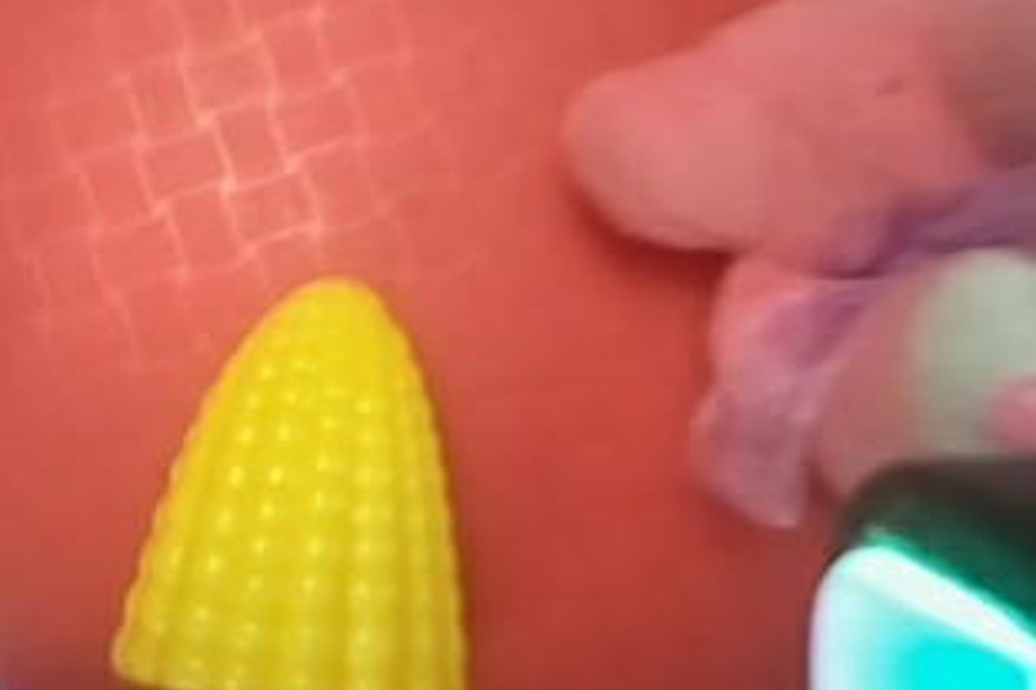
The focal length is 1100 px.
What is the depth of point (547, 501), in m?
0.126
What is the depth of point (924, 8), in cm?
10.1
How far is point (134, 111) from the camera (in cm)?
13.3
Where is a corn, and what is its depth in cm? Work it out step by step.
Pixel: (301, 501)
Opposite edges: (165, 490), (450, 507)
Apparent span = sqrt((450 - 165)^2 + (507 - 490)^2) = 286 px
True span ≈ 2.9 cm
Depth = focal length * true span / apparent span = 1100 * 2.9 / 286 = 11.2 cm
